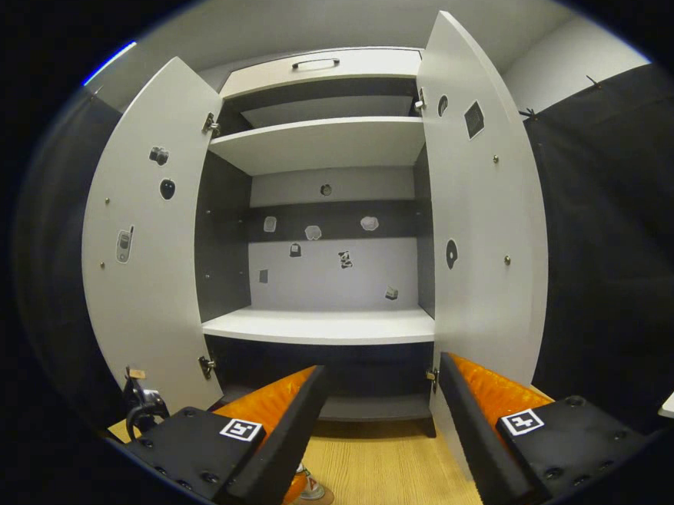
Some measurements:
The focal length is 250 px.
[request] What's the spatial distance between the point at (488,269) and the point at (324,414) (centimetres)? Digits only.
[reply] 48.3
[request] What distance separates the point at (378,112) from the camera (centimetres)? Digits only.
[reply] 56.6
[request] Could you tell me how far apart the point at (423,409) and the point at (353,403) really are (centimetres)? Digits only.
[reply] 16.2
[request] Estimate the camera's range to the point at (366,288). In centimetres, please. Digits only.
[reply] 71.5
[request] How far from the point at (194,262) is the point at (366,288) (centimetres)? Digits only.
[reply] 48.0
